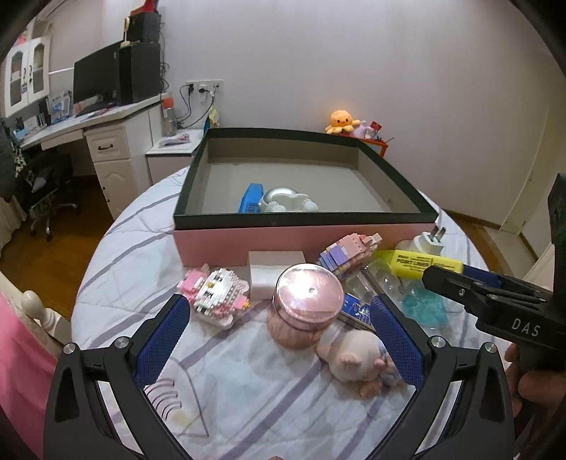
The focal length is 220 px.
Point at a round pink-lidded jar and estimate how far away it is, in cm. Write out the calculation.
Position in the image: (309, 294)
Edge pixels: (272, 299), (337, 314)
Span in pixels = √((337 − 272)² + (314 − 299)²) = 67 px
Physical span ≈ 4.0 cm
Depth = focal length × physical span ÷ span in pixels = 220 × 4.0 ÷ 67 = 13.1 cm
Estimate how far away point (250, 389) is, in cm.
11.8
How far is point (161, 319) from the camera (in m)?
0.079
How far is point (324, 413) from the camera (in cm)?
10.7
